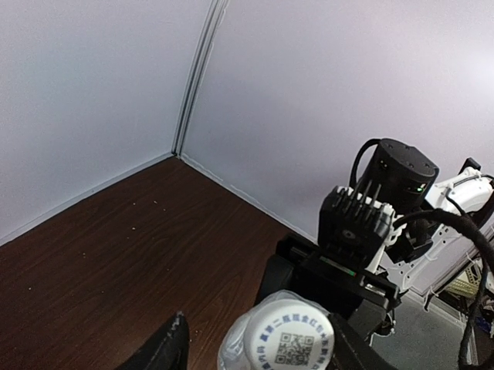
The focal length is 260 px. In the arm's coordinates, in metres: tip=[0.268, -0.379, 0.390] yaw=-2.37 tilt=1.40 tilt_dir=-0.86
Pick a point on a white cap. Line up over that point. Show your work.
White cap: pixel (289, 331)
Going straight down, the gripper lands at: (256, 327)
Error right in the picture ≈ 0.002 m
Error up in the picture ≈ -0.012 m
Picture right, in the arm's axes = (cos(yaw), sin(yaw)) = (cos(-2.37), sin(-2.37)) = (-0.717, -0.697)
Picture up, in the arm's axes = (-sin(yaw), cos(yaw)) = (0.697, -0.717)
Move = error right × picture right + error up × picture up = 0.002 × (-0.717, -0.697) + (-0.012) × (0.697, -0.717) = (-0.010, 0.007) m
New position = tip + move = (0.268, -0.379) + (-0.010, 0.007) = (0.258, -0.372) m
Length of the move = √((-0.010)² + 0.007²) = 0.012 m
Already lined up (within 0.02 m)? 0.012 < 0.02, so yes
